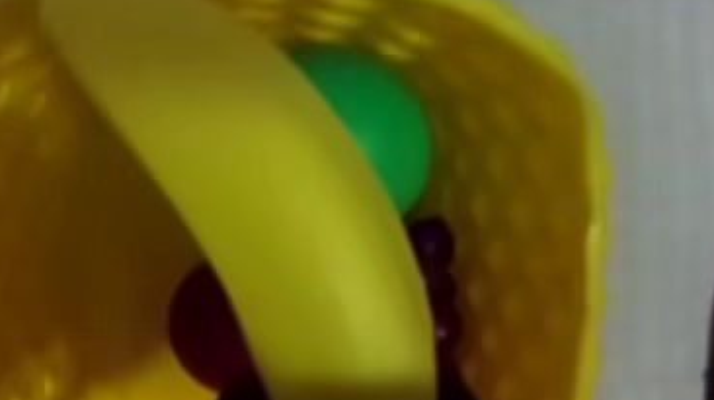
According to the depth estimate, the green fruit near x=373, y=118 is 23.0 cm from the camera.
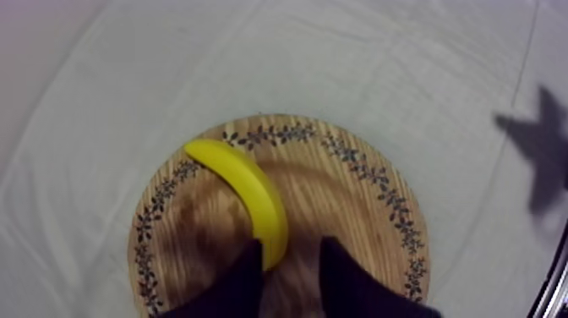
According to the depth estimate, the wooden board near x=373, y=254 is 32.3 cm from the camera.
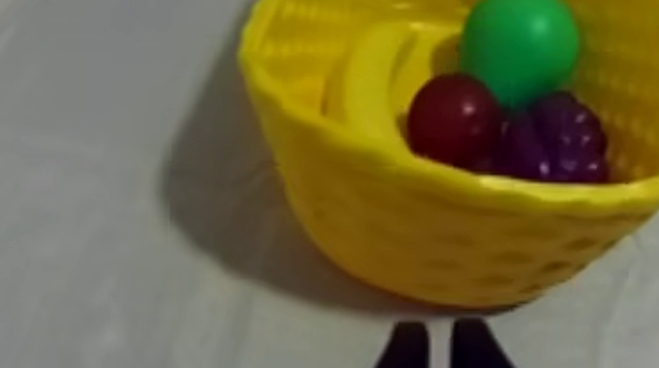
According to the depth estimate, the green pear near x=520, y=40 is 34.2 cm from the camera.
